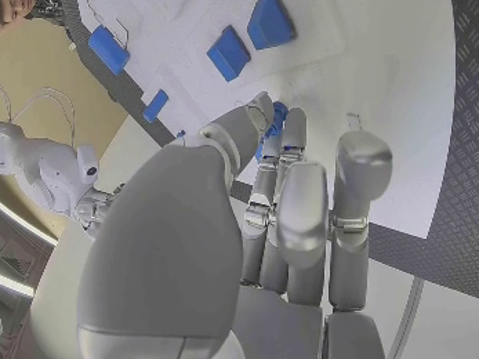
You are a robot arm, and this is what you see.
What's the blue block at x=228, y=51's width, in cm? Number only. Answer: 2.1
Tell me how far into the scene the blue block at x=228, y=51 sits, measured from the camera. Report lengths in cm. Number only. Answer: 10.4
